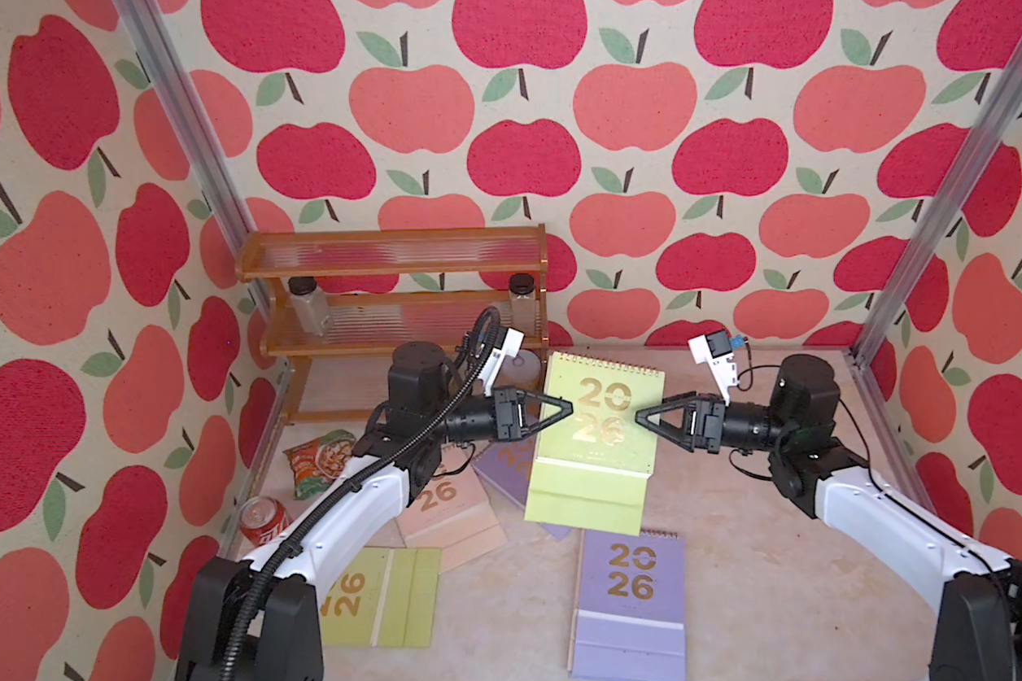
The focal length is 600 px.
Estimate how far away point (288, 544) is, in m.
0.479
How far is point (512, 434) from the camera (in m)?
0.715
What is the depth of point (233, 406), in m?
1.043
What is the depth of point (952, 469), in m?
0.994
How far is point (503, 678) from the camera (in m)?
0.833
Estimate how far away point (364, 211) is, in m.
1.035
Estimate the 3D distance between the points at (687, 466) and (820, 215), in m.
0.495
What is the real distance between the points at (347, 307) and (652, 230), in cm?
60.7
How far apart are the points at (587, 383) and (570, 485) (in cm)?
12.9
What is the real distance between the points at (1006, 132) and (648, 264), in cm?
56.3
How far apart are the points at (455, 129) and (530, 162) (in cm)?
12.9
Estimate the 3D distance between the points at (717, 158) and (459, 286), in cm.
51.2
